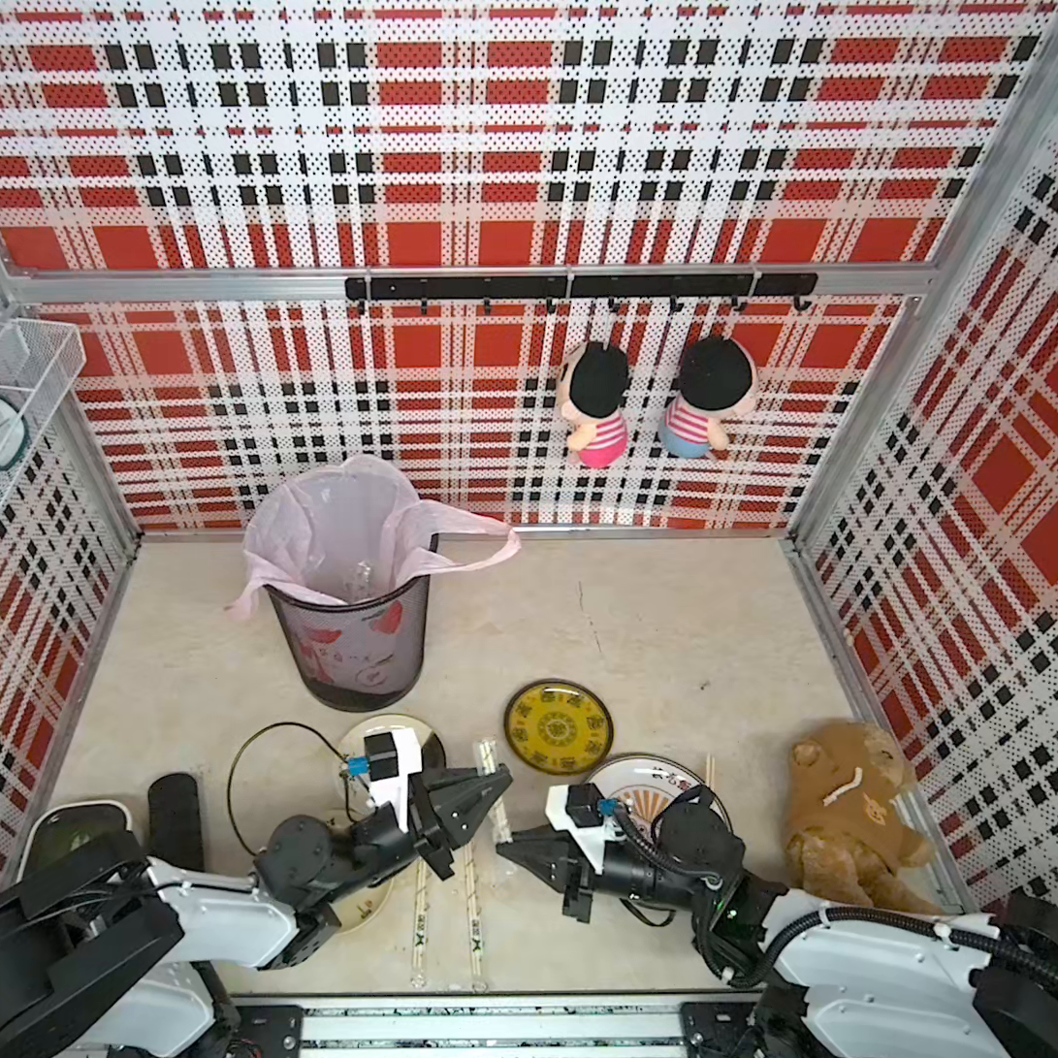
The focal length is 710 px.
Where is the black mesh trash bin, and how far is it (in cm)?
(354, 656), 89.1 cm
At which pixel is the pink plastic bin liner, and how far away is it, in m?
(358, 529), 0.964 m
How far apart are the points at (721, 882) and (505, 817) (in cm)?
20.2
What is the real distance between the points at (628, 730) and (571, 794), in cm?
36.1
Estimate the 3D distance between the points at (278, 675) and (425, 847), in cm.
50.0
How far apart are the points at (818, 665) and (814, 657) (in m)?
0.019
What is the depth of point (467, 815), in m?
0.674
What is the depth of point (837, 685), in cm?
103.9
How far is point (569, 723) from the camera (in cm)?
99.3
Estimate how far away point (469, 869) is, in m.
0.866
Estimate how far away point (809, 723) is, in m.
1.017
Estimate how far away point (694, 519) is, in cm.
126.2
